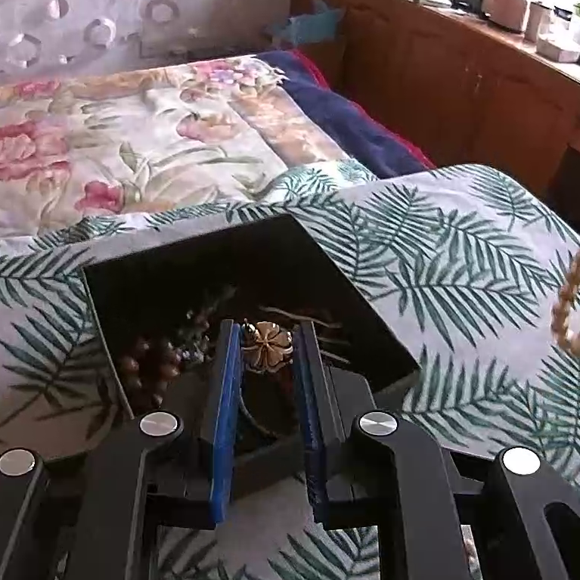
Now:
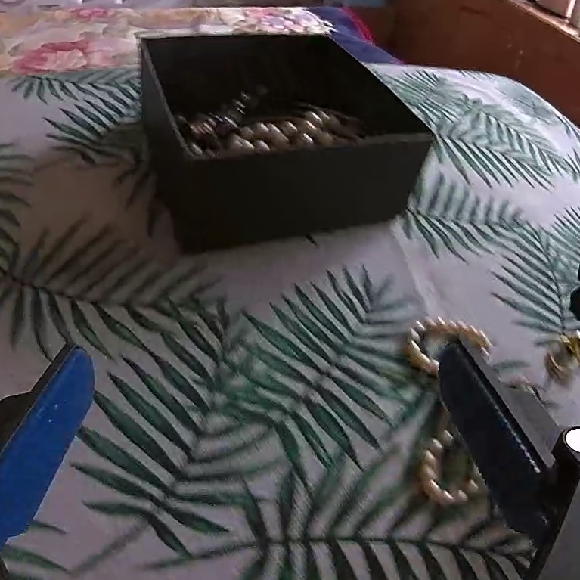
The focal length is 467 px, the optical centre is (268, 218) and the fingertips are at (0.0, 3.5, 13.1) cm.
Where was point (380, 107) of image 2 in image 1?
[359, 318]
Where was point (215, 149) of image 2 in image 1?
[181, 408]
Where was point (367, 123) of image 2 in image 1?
[345, 329]
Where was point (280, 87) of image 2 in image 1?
[246, 284]
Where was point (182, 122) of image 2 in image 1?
[143, 366]
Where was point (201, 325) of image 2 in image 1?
out of view
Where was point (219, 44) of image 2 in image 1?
[171, 249]
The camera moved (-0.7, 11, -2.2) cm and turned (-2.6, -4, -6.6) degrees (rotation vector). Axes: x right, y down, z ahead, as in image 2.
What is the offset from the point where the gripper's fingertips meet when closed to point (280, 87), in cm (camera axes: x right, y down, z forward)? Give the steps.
Same point in image 1: (246, 284)
Lens distortion: small
With the camera's turn undone = (246, 284) rotated by (2.6, 4, 6.6) degrees = (272, 261)
Parallax in y = 261 - 87 = 174 px
Pixels from centre = 261 - 218 = 43 px
Depth = (focal length · move down - pixels from centre · move ahead) / parallax = (467 · 11 - 43 · (-2.2)) / 174 = (5137 - (-94.6)) / 174 = 5231.6 / 174 = 30.1 cm
Right of the camera ≈ 0.8 cm
Down from the camera ≈ -8.7 cm
Offset = (right, down, depth) - fingertips = (0.8, -8.7, 30.1) - (0.0, 3.5, 13.1) = (0.8, -12.2, 17.0) cm
Would closing now pinch that exact spot? no
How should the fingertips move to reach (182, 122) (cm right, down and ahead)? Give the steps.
Same point in image 1: (143, 366)
Lens distortion: significant, but it mostly cancels in the depth
With the camera's turn undone = (143, 366) rotated by (2.6, 4, 6.6) degrees = (164, 328)
Parallax in y = 328 - 122 = 206 px
Pixels from centre = 328 - 218 = 110 px
Depth = (focal length · move down - pixels from centre · move ahead) / parallax = (467 · 11 - 110 · (-2.2)) / 206 = (5137 - (-242)) / 206 = 5379 / 206 = 26.1 cm
Right of the camera ≈ -4.9 cm
Down from the camera ≈ -5.5 cm
Offset = (right, down, depth) - fingertips = (-4.9, -5.5, 26.1) - (0.0, 3.5, 13.1) = (-4.9, -9.0, 13.0) cm
Would closing now pinch that exact spot? no
